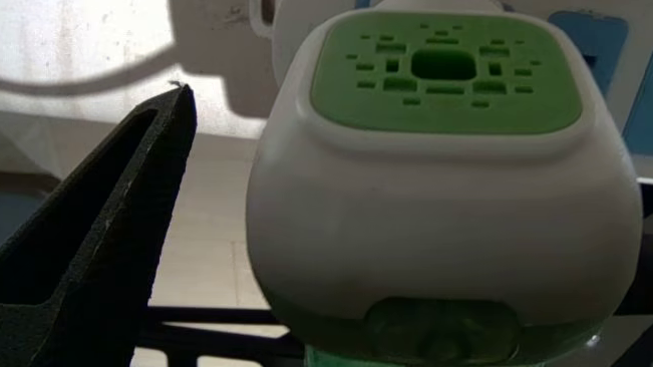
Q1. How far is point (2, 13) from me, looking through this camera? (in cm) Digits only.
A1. 18.5

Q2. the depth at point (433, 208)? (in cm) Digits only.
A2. 7.5

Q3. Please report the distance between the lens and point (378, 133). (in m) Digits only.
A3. 0.078

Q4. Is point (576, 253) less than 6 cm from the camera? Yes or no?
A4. No

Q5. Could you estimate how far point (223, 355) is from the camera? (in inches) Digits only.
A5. 14.3

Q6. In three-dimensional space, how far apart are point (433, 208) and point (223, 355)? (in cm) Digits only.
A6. 30.9

